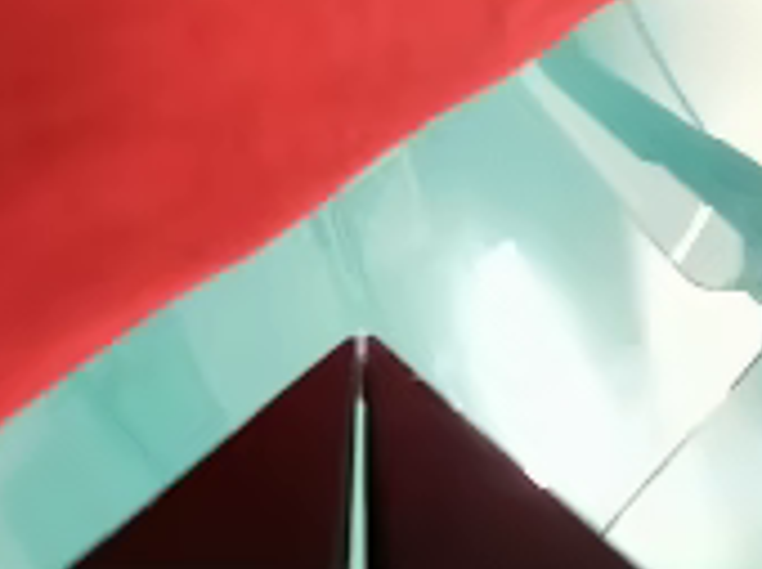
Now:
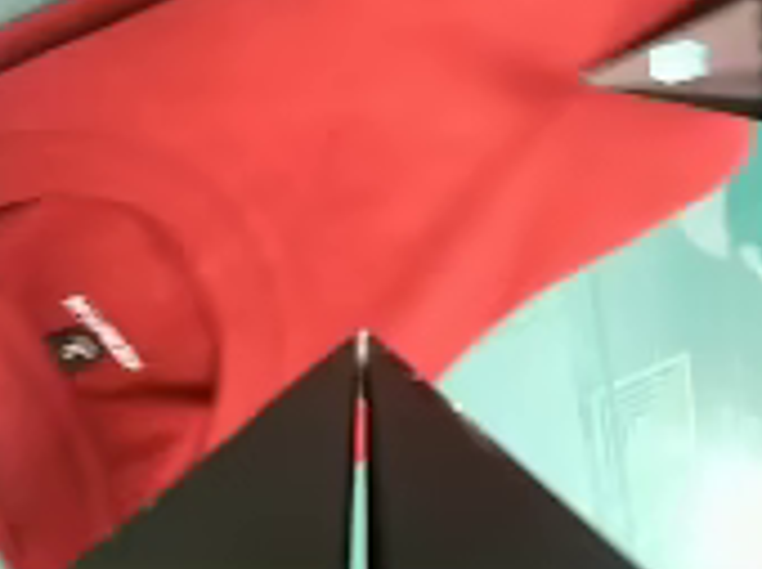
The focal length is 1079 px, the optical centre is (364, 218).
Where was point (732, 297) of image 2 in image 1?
[423, 179]
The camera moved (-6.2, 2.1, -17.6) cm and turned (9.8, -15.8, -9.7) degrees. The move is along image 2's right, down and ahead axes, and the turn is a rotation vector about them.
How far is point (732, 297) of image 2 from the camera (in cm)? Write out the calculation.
Match in image 1: (423, 179)
Lens distortion: small
With the camera's turn undone = (423, 179) rotated by (-9.8, 15.8, 9.7) degrees = (725, 406)
Shift in y = 406 − 297 = 109 px
Pixels from centre = 406 − 218 = 188 px
Depth = (focal length × move down − pixels from centre × move ahead) ÷ shift = (1079 × 2.1 − 188 × (-17.6)) ÷ 109 = (2265.9 − (-3308.8)) ÷ 109 = 5574.7 ÷ 109 = 51.1 cm
